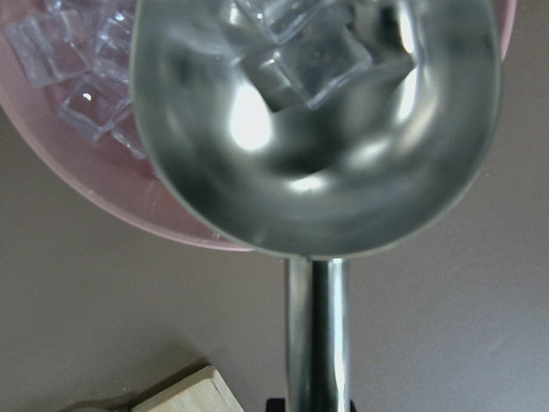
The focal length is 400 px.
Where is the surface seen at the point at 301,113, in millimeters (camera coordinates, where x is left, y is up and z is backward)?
(-8, 28, -121)

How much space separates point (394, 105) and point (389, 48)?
0.02 m

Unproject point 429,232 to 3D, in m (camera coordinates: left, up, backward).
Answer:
(-0.100, -0.018, -0.258)

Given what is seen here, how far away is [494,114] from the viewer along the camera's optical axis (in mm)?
118

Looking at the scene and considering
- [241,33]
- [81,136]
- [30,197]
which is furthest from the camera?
[30,197]

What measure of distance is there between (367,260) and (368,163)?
0.481 ft

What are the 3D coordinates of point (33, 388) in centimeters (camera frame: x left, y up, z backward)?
(15.3, -11.6, -25.0)

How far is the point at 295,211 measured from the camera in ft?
0.38

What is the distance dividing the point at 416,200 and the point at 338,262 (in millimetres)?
35

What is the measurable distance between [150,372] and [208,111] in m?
0.20

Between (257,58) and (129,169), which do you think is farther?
(129,169)

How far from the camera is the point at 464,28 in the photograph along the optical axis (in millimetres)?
117

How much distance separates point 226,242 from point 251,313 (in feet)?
0.39

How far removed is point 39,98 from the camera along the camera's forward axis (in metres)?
0.15

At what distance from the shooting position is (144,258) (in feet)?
0.81

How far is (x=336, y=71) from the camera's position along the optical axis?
119 millimetres

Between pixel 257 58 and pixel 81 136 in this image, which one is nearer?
pixel 257 58

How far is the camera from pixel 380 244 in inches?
4.38

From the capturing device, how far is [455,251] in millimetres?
261

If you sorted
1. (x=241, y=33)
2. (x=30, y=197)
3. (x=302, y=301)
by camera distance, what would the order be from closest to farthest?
(x=302, y=301)
(x=241, y=33)
(x=30, y=197)

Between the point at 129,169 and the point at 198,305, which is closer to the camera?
the point at 129,169

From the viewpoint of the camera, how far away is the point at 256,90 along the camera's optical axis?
121 millimetres

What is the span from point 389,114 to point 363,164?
0.02 meters
